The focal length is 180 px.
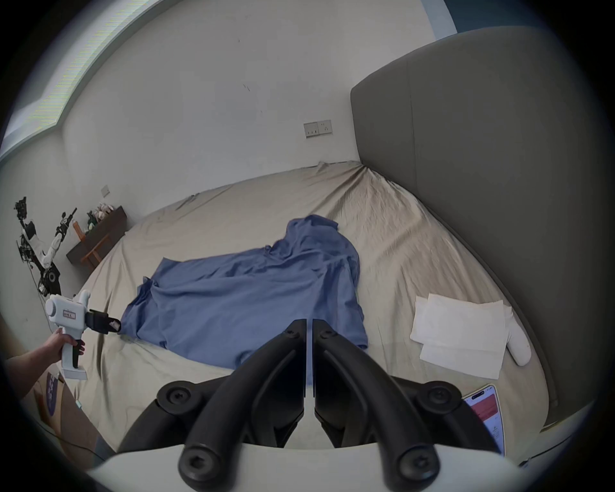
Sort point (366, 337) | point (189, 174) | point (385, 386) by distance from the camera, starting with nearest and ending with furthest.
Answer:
point (385, 386)
point (366, 337)
point (189, 174)

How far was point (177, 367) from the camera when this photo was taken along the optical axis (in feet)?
0.777

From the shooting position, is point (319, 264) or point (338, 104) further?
point (338, 104)

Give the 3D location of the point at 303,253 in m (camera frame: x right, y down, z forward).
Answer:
(-0.008, 0.017, 0.408)

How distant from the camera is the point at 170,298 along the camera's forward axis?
387mm

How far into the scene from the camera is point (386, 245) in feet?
1.341

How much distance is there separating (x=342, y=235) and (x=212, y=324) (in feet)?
1.188

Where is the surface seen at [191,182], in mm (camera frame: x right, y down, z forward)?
(-914, -504, 1201)

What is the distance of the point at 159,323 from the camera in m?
0.324

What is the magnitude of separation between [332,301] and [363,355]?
0.827 feet

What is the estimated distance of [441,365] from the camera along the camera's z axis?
0.178 metres

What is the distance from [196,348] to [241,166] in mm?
1210

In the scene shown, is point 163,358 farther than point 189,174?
No

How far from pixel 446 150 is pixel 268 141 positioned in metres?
1.084

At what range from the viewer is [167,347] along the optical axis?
0.273 metres

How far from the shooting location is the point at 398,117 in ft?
1.542

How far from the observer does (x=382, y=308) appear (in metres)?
0.281

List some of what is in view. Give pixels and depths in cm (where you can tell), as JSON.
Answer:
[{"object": "dark wooden shelf", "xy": [100, 233]}, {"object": "shirt", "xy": [249, 299], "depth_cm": 35.4}, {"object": "grey padded headboard", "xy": [484, 200]}, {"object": "phone", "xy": [488, 414]}]
